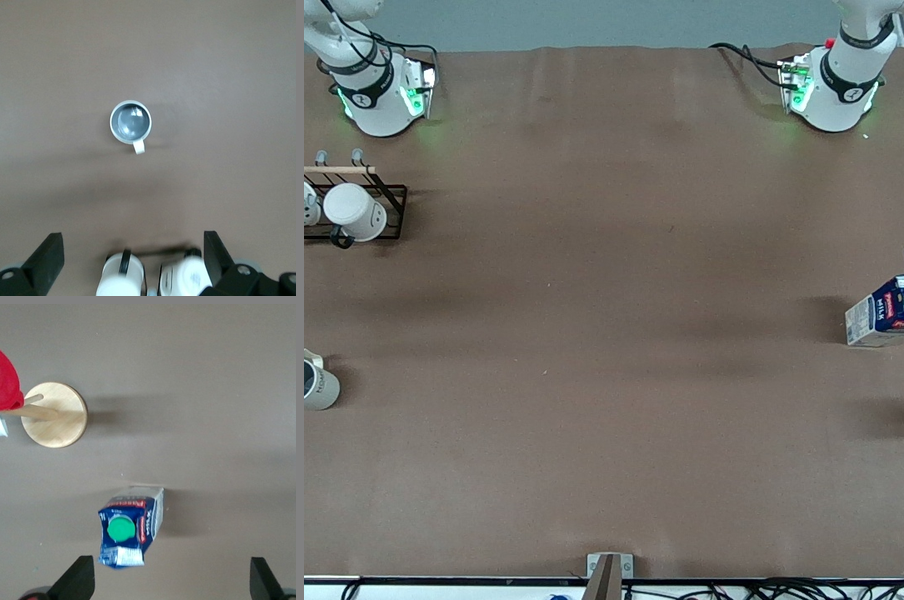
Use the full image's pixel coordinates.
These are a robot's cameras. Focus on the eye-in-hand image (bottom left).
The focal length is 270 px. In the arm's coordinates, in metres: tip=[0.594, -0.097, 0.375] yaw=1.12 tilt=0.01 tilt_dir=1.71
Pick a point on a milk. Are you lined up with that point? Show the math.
Milk: at (130, 528)
Going straight down, the gripper lands at: (182, 487)
Offset right in the image ≈ -0.065 m
Offset up in the image ≈ -0.026 m
Image right, in the arm's axes = (cos(yaw), sin(yaw)) = (cos(1.12), sin(1.12)) = (0.436, 0.900)
Image up, in the arm's axes = (-sin(yaw), cos(yaw)) = (-0.900, 0.436)
Move = offset right * image right + offset up * image up = -0.065 * (0.436, 0.900) + (-0.026) * (-0.900, 0.436) = (-0.005, -0.070) m
Goal = tip + move = (0.594, -0.097) + (-0.005, -0.070) = (0.589, -0.167) m
Length of the move = sqrt((-0.005)^2 + (-0.070)^2) = 0.070 m
Lined up (within 0.02 m)? 0.070 >= 0.02, so no
